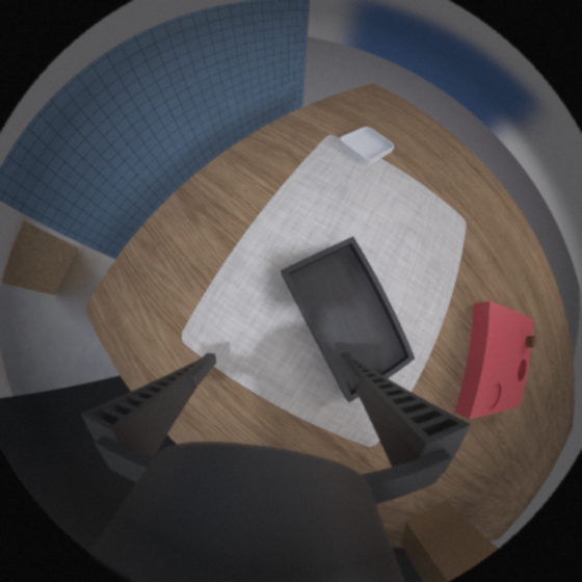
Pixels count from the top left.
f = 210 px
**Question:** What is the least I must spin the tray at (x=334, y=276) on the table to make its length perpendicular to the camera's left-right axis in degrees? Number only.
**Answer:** 31

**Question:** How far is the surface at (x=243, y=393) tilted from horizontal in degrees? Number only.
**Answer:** 0

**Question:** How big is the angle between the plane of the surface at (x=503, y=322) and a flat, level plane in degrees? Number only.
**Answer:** 0

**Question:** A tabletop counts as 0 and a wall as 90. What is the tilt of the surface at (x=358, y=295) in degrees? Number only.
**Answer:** 0

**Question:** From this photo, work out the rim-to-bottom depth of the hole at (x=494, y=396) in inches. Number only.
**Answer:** 0.2

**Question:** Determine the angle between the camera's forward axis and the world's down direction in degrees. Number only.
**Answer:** 10

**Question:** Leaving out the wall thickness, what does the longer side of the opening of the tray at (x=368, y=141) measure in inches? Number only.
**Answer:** 2.9

